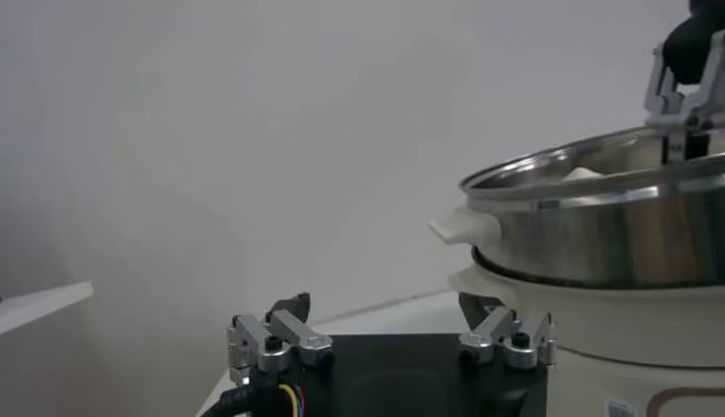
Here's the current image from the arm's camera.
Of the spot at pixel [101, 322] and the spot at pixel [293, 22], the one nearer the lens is the spot at pixel [293, 22].
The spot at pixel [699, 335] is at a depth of 22.1 cm.
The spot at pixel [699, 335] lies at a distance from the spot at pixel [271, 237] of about 59.2 cm.
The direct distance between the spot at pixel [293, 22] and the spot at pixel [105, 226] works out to 50.1 cm.
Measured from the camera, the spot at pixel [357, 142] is 64.9 cm away.
